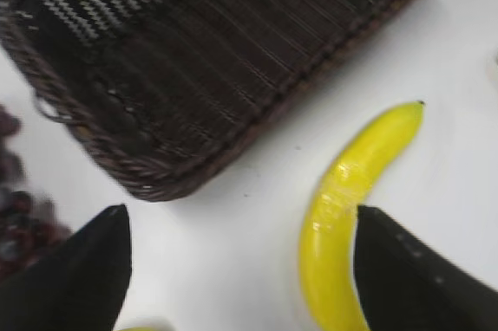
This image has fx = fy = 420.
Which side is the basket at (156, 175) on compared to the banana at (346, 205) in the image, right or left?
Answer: Left
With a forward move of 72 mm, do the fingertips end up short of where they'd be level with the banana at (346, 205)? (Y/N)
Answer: Y
